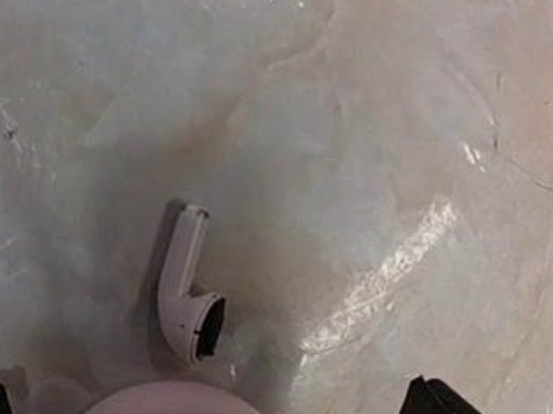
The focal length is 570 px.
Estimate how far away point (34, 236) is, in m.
0.11
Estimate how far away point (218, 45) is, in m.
0.12
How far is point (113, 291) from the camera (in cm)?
11.4
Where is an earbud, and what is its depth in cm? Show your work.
Location: (191, 316)
Edge pixels: (191, 206), (191, 363)
Apparent size = 363 - 206 = 157 px
Real size ~ 3.2 cm
Distance = focal length * real size / apparent size = 570 * 3.2 / 157 = 11.6 cm
